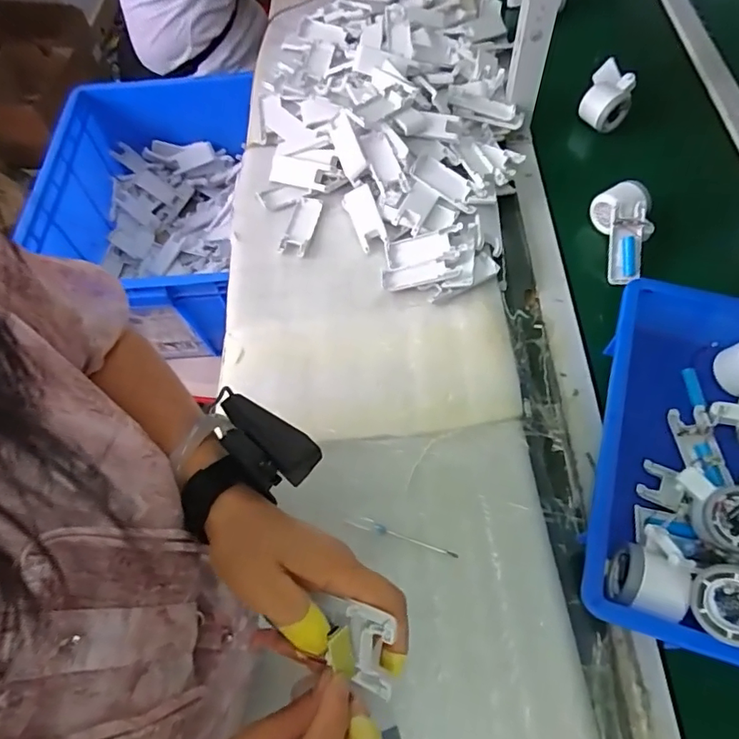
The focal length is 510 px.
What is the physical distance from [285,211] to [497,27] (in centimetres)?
52.9

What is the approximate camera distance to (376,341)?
62.7 cm

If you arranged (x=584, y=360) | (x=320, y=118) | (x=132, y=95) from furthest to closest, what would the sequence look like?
(x=132, y=95)
(x=320, y=118)
(x=584, y=360)

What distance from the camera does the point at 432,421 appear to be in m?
0.58

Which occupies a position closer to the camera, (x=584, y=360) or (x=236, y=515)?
(x=236, y=515)

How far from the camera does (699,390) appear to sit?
0.57m

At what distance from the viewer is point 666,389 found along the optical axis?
56.7cm

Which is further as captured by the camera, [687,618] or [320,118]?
[320,118]

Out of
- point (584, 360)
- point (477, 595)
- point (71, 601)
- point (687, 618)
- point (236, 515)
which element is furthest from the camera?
point (584, 360)

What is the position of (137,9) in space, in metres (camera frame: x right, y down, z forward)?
(-0.495, -0.768, 1.094)

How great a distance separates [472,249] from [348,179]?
0.21 meters

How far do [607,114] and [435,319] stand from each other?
0.45 m

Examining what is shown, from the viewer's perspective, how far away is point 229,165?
3.581 feet

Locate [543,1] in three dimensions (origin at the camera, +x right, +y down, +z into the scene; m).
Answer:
(0.217, -0.461, 0.642)

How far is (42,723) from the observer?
0.737 ft

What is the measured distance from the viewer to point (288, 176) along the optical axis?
750mm

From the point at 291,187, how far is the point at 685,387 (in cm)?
57.0

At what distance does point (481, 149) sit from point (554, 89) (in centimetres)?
29.3

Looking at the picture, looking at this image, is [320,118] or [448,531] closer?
[448,531]

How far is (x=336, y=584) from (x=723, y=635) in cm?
32.7

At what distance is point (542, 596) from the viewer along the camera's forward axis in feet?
1.63

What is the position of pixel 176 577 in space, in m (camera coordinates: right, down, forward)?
(-0.111, 0.120, 0.297)

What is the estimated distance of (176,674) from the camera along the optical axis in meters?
0.29
